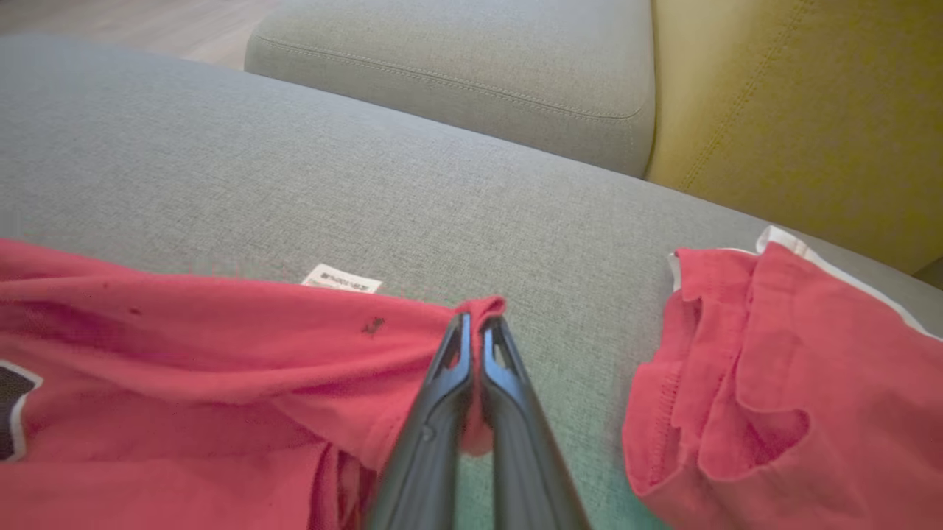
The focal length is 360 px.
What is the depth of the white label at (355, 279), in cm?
17.3
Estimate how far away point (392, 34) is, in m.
0.436
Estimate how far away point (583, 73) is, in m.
0.429
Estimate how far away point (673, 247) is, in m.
0.223
